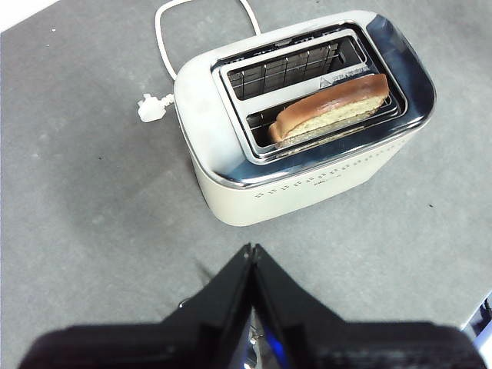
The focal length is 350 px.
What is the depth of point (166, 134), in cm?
52.2
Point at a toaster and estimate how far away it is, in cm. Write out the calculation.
Position in the image: (231, 114)
Edge pixels: (189, 151), (426, 72)
Span in pixels = √((426 − 189)² + (151 − 72)²) = 250 px
Physical span ≈ 24.5 cm
Depth = focal length × physical span / span in pixels = 350 × 24.5 / 250 = 34.3 cm
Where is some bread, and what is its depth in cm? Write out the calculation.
Position in the image: (359, 96)
Edge pixels: (270, 126), (388, 88)
Span in pixels = √((388 − 270)² + (126 − 88)²) = 124 px
Physical span ≈ 10.5 cm
Depth = focal length × physical span / span in pixels = 350 × 10.5 / 124 = 29.6 cm
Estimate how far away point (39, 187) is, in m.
0.488
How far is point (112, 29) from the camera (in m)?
0.584
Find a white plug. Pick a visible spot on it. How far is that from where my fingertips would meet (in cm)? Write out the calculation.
Where the fingertips would meet: pixel (254, 268), depth ≈ 12.3 cm
White plug: pixel (151, 111), depth ≈ 51.7 cm
Forward = object depth − fingertip depth = 51.7 − 12.3 = 39.4 cm
Right of the fingertips ≈ -15.0 cm
Down from the fingertips ≈ -13.9 cm
Straight-line distance = √(forward² + right² + down²) = √(39.4² + (-15.0)² + (-13.9)²) = 44.4 cm
